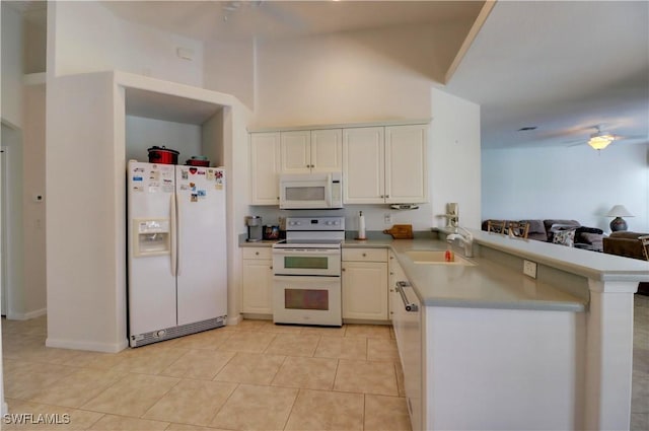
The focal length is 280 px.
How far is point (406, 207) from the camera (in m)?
3.502
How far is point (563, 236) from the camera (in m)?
4.387
